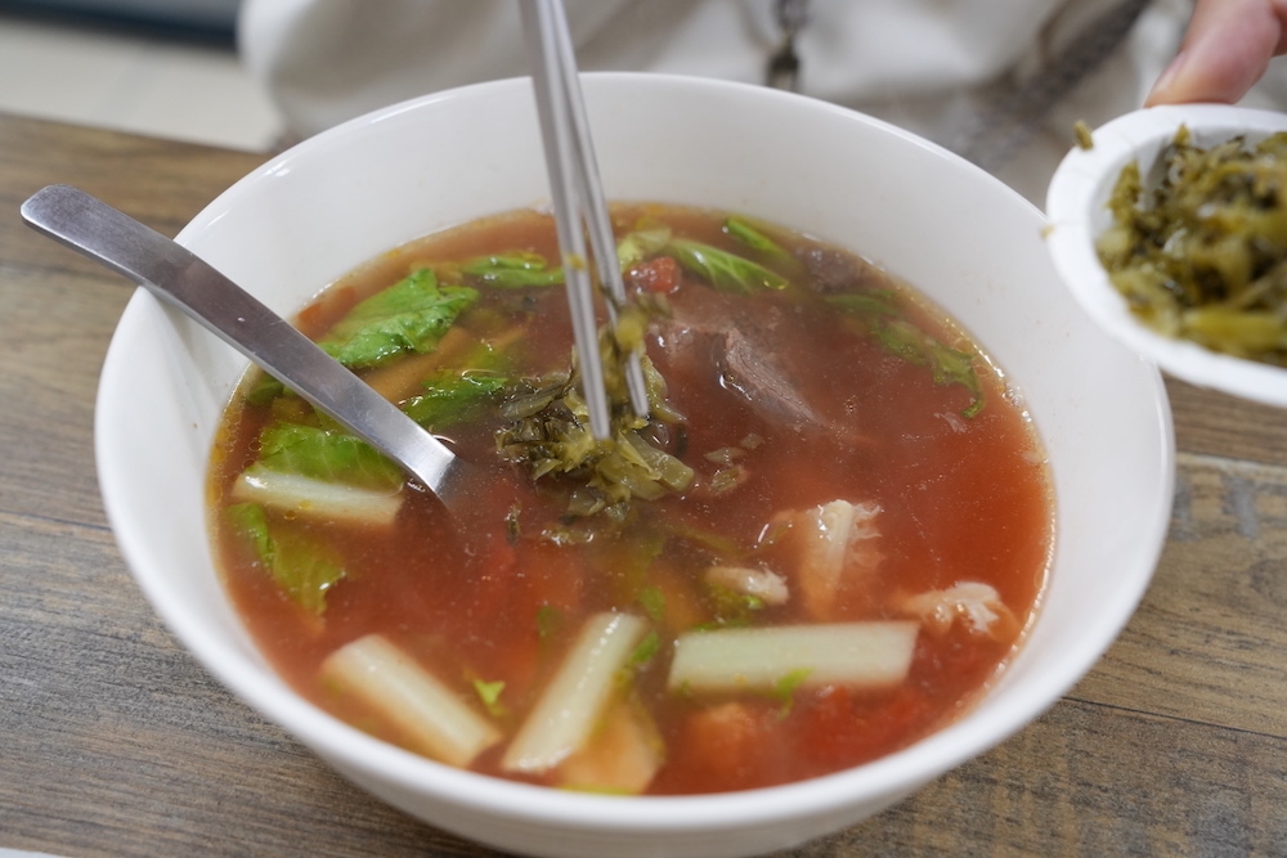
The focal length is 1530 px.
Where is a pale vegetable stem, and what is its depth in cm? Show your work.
Position in the image: (794, 656)
Edges: (671, 664), (913, 648)
Span in pixels = sqrt((913 - 671)^2 + (664 - 648)^2) = 243 px
Actual span: about 4.7 cm
Distance = focal length * actual span / span in pixels = 1530 * 4.7 / 243 = 29.6 cm
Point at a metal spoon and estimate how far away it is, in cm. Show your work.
Position in the image: (242, 328)
Edges: (41, 189), (462, 475)
Span in pixels = sqrt((462 - 41)^2 + (475 - 189)^2) = 509 px
Actual span: about 10.3 cm
Distance = focal length * actual span / span in pixels = 1530 * 10.3 / 509 = 31.0 cm
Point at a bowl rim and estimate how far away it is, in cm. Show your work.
Position in the image: (597, 805)
Edges: (103, 466), (1030, 721)
Span in pixels = sqrt((1030 - 103)^2 + (721 - 466)^2) = 961 px
Actual span: about 15.2 cm
Distance = focal length * actual span / span in pixels = 1530 * 15.2 / 961 = 24.2 cm
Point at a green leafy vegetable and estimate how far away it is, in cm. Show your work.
Position in the image: (398, 320)
Edges: (328, 353), (474, 290)
Span in pixels = sqrt((474 - 328)^2 + (353 - 290)^2) = 159 px
Actual span: about 3.7 cm
Distance = focal length * actual span / span in pixels = 1530 * 3.7 / 159 = 35.6 cm
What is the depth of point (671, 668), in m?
0.297
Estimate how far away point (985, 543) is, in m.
0.319
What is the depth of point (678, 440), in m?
0.341
